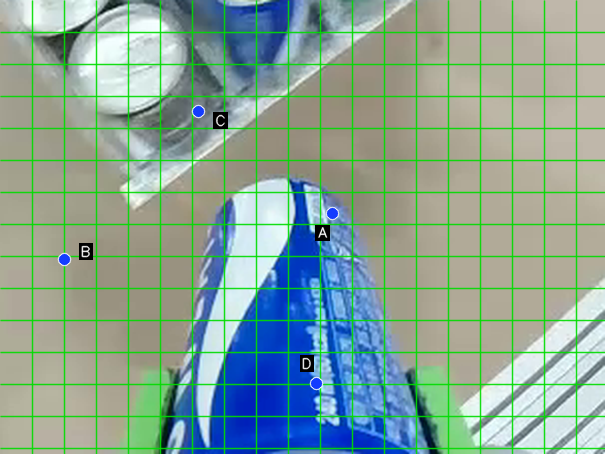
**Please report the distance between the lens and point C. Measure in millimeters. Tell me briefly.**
Point C lies at roughly 386 mm from the camera.

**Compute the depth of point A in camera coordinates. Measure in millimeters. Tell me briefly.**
The range from the camera to point A is 189 mm.

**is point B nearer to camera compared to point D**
no

